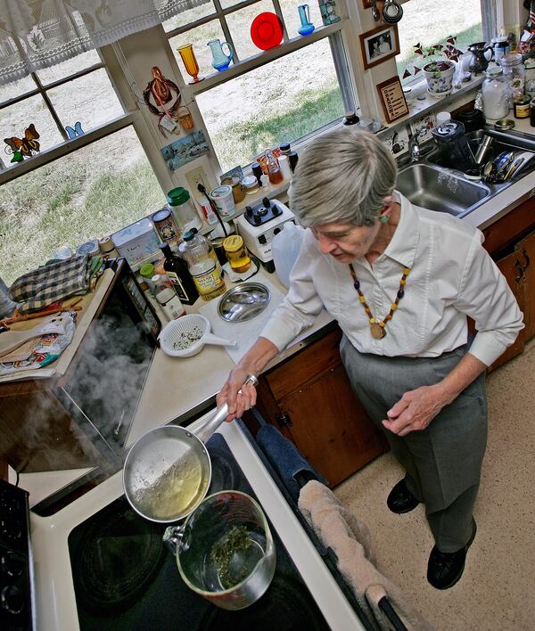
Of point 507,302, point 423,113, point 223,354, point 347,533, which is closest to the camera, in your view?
point 347,533

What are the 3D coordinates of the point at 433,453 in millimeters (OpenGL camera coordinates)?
(496, -411, -1380)

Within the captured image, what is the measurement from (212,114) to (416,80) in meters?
1.15

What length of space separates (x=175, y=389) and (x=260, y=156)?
119 cm

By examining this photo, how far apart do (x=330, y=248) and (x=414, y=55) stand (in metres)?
1.81

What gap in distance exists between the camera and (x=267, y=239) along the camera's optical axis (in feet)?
5.80

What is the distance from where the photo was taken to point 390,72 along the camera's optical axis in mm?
2156

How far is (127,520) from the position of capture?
1159 mm

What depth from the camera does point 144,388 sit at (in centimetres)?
151

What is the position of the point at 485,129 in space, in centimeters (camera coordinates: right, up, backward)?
(101, 86, -215)

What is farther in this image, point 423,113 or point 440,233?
point 423,113

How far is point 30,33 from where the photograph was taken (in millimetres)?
1355

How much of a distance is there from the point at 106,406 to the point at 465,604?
1.38m

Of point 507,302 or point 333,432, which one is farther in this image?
point 333,432

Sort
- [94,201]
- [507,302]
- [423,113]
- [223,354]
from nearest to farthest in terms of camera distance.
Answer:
[507,302] < [223,354] < [94,201] < [423,113]

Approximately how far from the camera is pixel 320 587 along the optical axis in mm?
894

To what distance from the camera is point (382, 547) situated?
1.78 meters

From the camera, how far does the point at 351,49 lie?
2.06 m

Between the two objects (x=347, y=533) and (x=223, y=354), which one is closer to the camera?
(x=347, y=533)

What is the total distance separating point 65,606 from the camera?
40.1 inches

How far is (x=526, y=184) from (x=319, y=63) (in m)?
1.05

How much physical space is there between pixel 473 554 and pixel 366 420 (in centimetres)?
60

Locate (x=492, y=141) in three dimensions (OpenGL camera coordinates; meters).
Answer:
(0.99, 0.77, -2.04)
